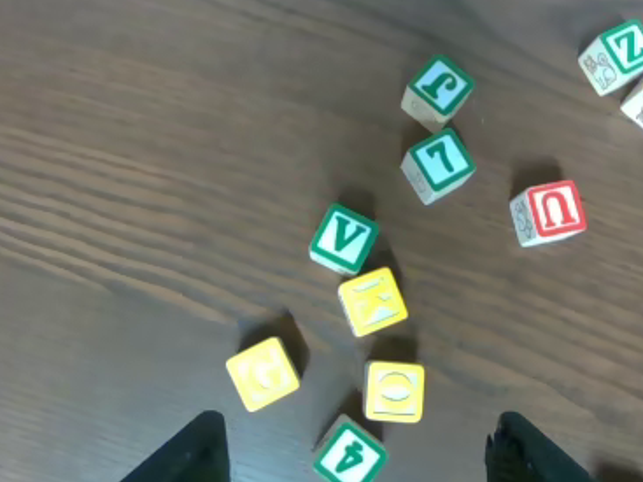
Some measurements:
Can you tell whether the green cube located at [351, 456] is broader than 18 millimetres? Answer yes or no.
yes

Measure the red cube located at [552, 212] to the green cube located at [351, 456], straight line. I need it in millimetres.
174 millimetres

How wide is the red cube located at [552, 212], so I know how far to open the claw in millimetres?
42 millimetres

